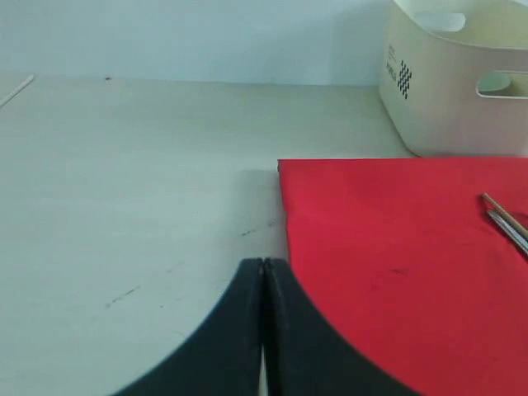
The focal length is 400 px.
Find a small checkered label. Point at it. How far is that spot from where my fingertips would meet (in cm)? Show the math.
Where the fingertips would meet: at (268, 287), depth ≈ 12.0 cm
Small checkered label: at (406, 74), depth ≈ 50.5 cm
Forward = object depth − fingertip depth = 50.5 − 12.0 = 38.5 cm
Right of the fingertips ≈ 17.6 cm
Down from the fingertips ≈ -16.2 cm
Straight-line distance = √(forward² + right² + down²) = √(38.5² + 17.6² + (-16.2)²) = 45.3 cm
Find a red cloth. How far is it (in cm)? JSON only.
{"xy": [398, 255], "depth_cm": 34.8}
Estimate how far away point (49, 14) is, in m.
0.614
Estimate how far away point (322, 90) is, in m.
0.661
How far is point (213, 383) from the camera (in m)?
0.060
